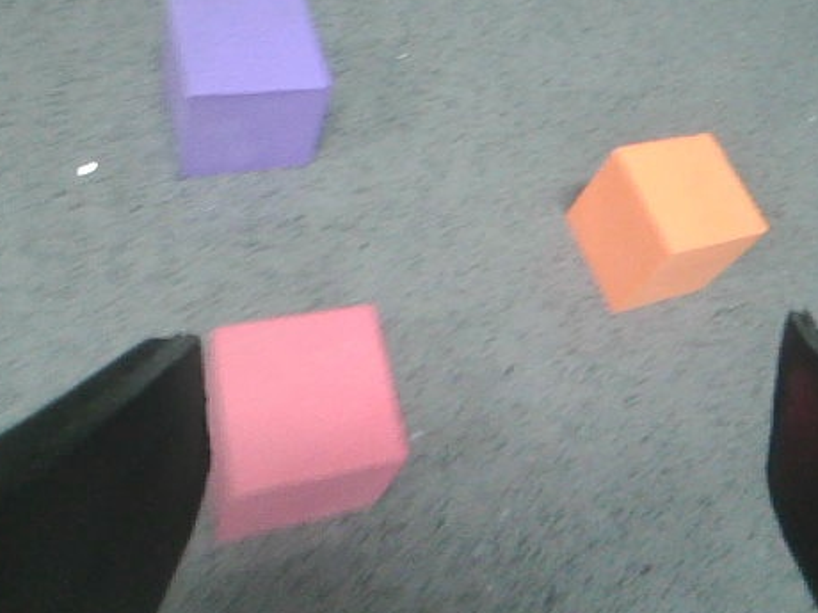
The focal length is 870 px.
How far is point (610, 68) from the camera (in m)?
0.532
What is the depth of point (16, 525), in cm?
6.9
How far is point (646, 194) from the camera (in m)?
0.401
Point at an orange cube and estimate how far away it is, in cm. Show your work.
Pixel: (665, 217)
Endpoints: (583, 254), (740, 179)
Apparent size = √((740 − 583)² + (254 − 179)²) = 174 px
Actual size ≈ 8.5 cm
Depth = focal length × actual size ÷ apparent size = 870 × 8.5 ÷ 174 = 42.5 cm
